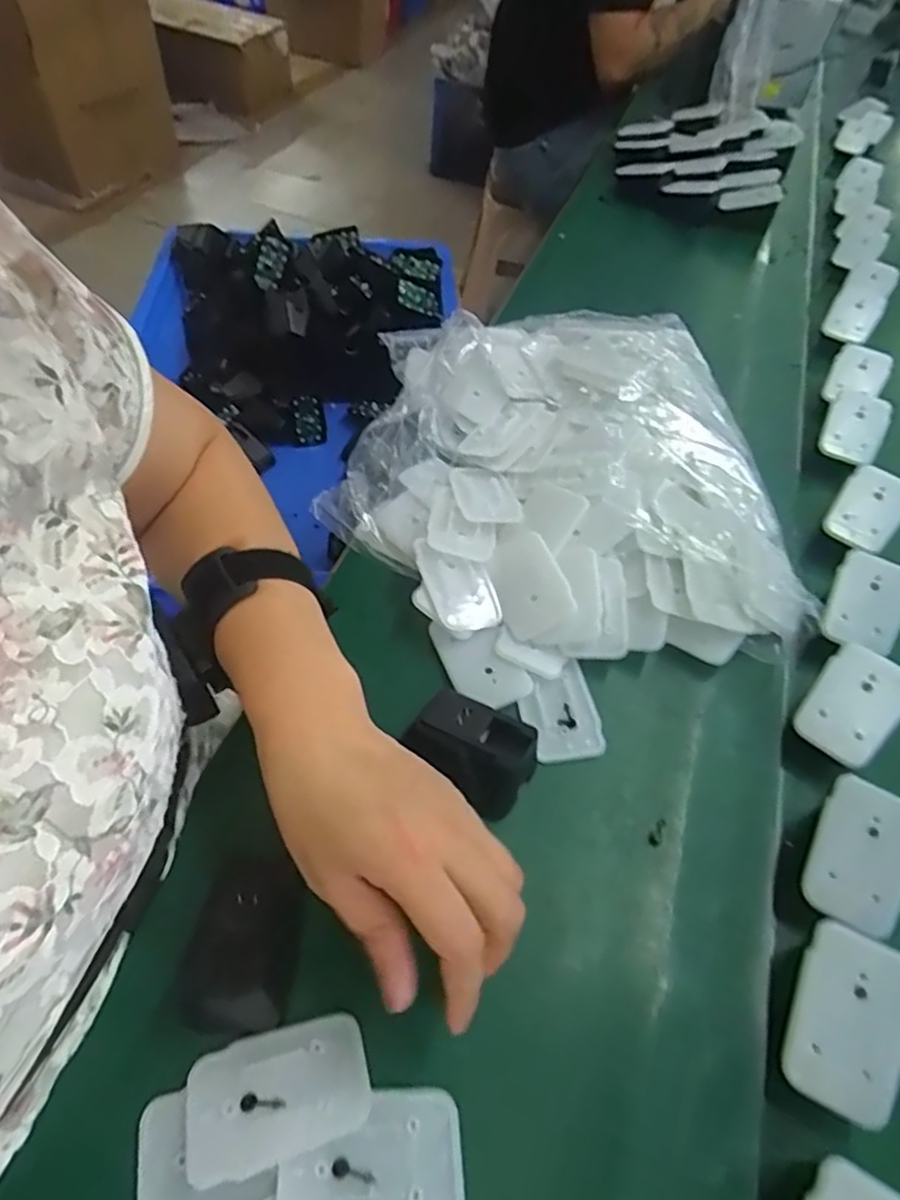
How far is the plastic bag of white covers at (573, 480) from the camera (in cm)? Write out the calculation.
Edge pixels: (315, 506), (773, 506)
Physical size ≈ 32.9 cm
Size in pixels = 773 - 315 = 458 px
Focal length ≈ 640 px
Depth = focal length * physical size / size in pixels = 640 * 32.9 / 458 = 46.0 cm
